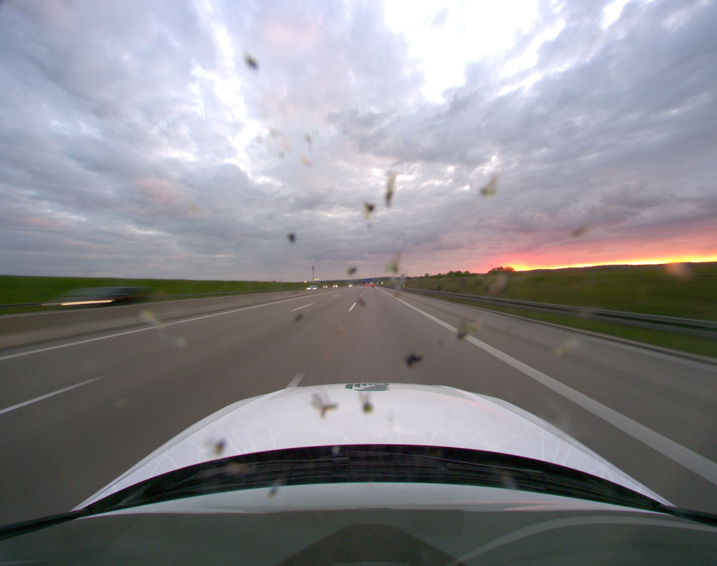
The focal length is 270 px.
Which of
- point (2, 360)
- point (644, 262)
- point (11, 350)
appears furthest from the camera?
point (644, 262)

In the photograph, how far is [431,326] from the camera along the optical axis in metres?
9.11

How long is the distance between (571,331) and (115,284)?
48249 millimetres

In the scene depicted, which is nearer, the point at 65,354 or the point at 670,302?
the point at 65,354

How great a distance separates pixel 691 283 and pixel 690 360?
17.8ft

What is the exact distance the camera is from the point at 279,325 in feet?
32.5

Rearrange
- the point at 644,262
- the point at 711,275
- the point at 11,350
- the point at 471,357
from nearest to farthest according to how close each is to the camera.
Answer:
the point at 471,357
the point at 11,350
the point at 711,275
the point at 644,262

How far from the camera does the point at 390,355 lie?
5464mm

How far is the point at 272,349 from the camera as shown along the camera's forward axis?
6316 mm

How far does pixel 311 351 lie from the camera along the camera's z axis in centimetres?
601

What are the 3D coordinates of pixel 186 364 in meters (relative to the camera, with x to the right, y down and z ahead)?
(-3.45, 1.59, 5.22)

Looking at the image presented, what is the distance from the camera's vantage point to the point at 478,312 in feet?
41.3

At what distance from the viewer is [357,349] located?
6.11 m

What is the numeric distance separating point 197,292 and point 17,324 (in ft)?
153

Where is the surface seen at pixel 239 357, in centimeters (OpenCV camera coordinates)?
(-259, 158, 562)

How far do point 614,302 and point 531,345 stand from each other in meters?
6.49

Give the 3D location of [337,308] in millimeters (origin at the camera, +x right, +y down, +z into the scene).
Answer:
(-1681, 1654, 16978)

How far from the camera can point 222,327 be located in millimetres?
9731

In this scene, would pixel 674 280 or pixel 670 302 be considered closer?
pixel 670 302

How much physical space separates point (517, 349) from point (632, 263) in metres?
9.41

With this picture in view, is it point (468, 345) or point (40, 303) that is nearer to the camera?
point (468, 345)

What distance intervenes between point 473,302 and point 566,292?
513 cm

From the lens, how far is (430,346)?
6.23 metres
